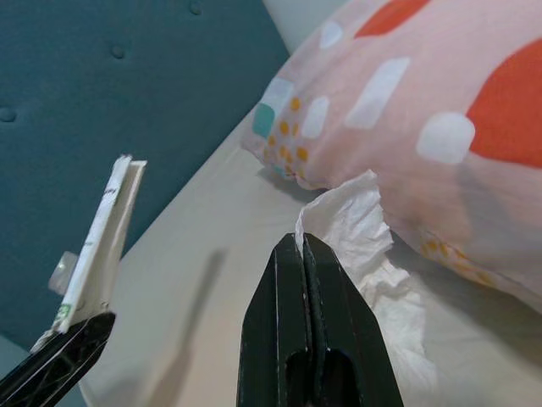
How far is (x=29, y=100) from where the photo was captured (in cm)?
53.0

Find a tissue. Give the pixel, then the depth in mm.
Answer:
[360,245], 148 mm

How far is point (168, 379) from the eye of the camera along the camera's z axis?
0.282m

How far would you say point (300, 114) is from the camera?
0.280 m

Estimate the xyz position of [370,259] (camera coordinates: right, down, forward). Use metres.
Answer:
(0.044, 0.026, 0.150)

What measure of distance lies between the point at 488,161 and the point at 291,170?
0.692ft

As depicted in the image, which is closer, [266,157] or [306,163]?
[306,163]

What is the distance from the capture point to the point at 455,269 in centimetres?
17.7

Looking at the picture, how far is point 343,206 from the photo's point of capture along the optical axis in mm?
149

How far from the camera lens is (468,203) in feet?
0.508

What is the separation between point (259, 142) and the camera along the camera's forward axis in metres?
0.405

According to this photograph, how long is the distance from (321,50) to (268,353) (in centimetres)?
26.4

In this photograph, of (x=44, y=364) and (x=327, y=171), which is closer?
(x=44, y=364)

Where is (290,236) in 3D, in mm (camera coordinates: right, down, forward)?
(7, 12, 109)

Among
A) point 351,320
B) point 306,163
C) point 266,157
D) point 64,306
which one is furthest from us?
point 266,157

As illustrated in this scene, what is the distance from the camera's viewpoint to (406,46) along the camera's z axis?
19.3cm

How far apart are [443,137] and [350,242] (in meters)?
0.067

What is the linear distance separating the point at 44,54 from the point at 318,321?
656 millimetres
